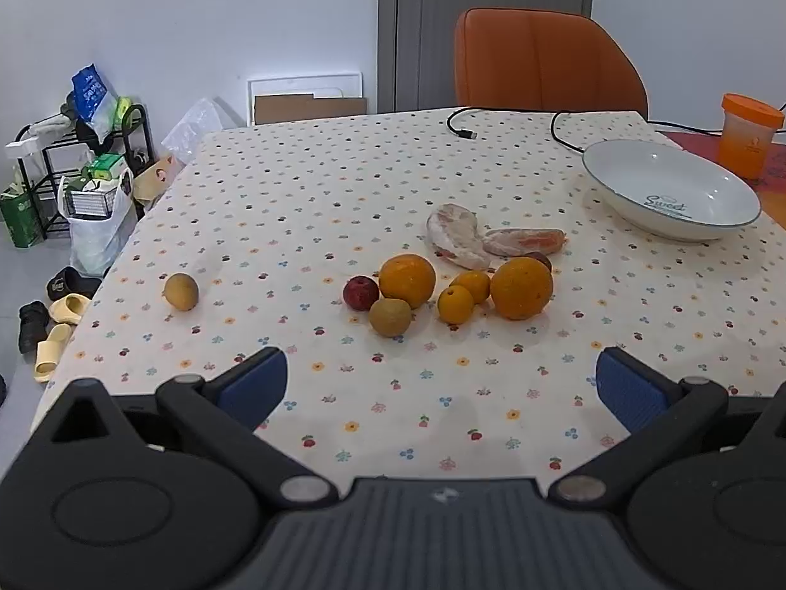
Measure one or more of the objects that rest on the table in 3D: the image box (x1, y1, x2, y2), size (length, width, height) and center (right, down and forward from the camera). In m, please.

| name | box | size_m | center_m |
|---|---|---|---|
| brown round fruit | [369, 298, 412, 338] | [0.026, 0.016, 0.021] | [-0.001, 0.019, 0.311] |
| orange fruit | [437, 285, 474, 325] | [0.022, 0.016, 0.022] | [0.042, 0.009, 0.320] |

